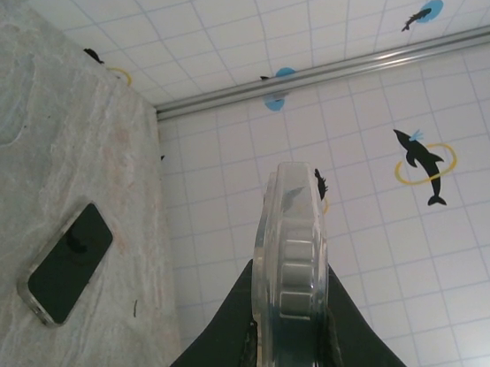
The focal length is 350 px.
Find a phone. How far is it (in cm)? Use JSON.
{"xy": [51, 285], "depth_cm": 37.1}
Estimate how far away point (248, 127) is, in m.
0.820
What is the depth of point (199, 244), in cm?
76.8
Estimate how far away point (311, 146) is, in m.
0.792
